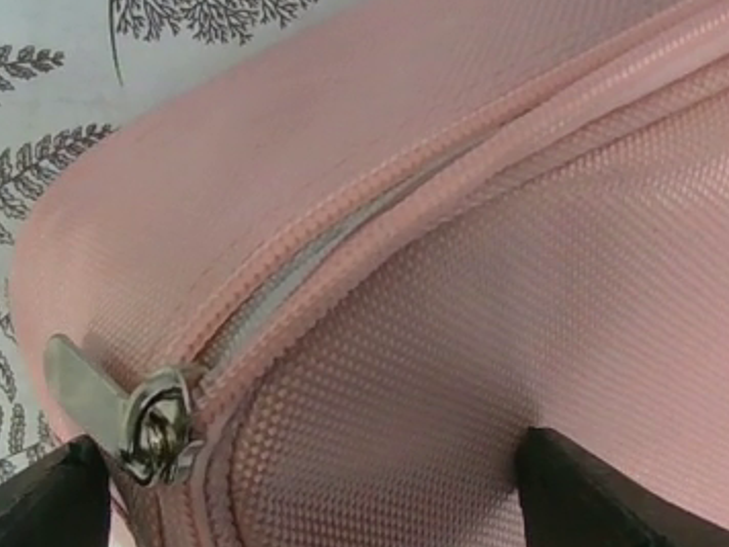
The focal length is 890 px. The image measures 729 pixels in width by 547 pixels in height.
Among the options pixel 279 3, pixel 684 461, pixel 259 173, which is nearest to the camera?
pixel 259 173

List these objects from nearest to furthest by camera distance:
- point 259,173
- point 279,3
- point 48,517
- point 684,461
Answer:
point 48,517 < point 259,173 < point 684,461 < point 279,3

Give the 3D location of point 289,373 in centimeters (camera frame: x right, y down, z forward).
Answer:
(-1.0, 1.3, 11.1)

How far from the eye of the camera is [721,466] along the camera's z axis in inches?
6.45

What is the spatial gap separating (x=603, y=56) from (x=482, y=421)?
55 millimetres

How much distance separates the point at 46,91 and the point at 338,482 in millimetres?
99

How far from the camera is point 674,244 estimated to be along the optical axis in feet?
0.466

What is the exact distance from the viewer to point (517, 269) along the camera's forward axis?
0.127m

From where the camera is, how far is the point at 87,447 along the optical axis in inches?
5.03

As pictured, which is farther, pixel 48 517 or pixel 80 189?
pixel 80 189

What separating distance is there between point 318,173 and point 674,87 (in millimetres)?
54

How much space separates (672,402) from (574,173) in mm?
49

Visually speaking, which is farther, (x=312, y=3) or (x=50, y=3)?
(x=312, y=3)

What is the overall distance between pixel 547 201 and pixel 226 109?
2.73 inches

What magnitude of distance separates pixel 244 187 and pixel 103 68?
0.197 feet

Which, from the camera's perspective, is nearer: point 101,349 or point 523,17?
point 101,349

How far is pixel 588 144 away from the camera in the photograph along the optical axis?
12.8 cm

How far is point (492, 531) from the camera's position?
135mm

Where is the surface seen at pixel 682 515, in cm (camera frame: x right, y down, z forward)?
(3.7, 2.8, 10.2)

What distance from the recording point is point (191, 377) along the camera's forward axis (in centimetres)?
10.8

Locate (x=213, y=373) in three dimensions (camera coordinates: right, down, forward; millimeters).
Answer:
(-19, 12, 108)

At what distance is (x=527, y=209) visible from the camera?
0.125 meters

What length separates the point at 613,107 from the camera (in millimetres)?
128
